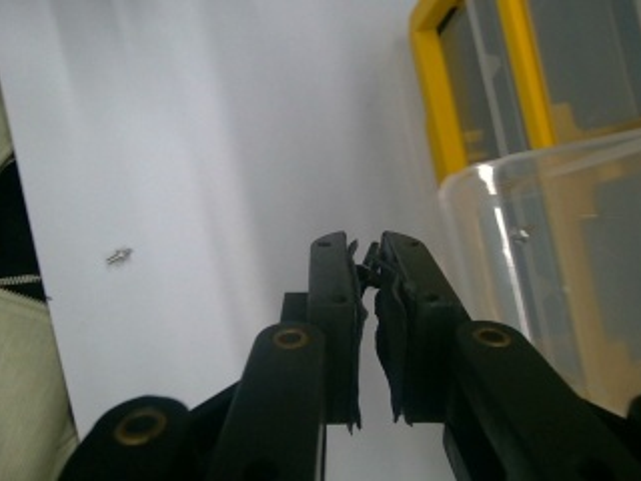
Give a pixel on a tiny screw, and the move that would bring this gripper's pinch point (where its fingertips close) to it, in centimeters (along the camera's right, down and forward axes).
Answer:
(117, 257), offset (-14.9, 0.5, 18.6)

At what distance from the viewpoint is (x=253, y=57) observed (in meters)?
0.32

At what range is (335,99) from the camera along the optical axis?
322 mm

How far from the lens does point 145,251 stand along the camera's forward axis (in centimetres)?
30.1

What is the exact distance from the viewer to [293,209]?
314 mm

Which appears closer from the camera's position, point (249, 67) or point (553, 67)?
point (553, 67)

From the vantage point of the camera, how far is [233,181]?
12.21 inches

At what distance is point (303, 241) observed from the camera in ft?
1.03

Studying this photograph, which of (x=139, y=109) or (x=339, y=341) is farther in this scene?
(x=139, y=109)

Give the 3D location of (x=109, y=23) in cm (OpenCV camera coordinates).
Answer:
(-14.8, -15.2, 30.5)

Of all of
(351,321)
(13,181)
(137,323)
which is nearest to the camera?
(351,321)

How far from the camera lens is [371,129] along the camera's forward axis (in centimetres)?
32.4

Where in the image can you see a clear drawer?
(603, 271)

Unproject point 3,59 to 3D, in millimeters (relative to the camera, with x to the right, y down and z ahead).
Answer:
(-215, -123, 296)

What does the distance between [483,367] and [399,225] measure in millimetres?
263

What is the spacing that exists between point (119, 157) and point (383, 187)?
0.19m

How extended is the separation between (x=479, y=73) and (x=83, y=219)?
0.28 m

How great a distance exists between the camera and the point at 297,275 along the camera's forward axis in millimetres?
312

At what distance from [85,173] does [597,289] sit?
31.3 cm
